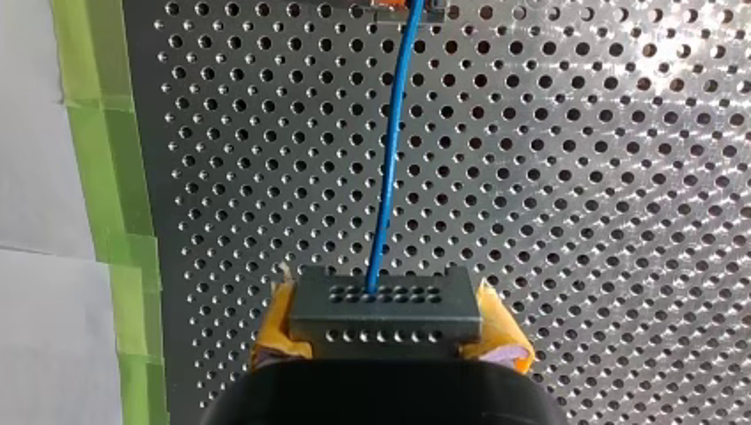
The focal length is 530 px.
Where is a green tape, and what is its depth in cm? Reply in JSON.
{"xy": [89, 27], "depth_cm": 35.5}
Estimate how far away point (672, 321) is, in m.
0.386
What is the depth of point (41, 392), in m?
0.479
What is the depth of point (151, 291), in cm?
42.0
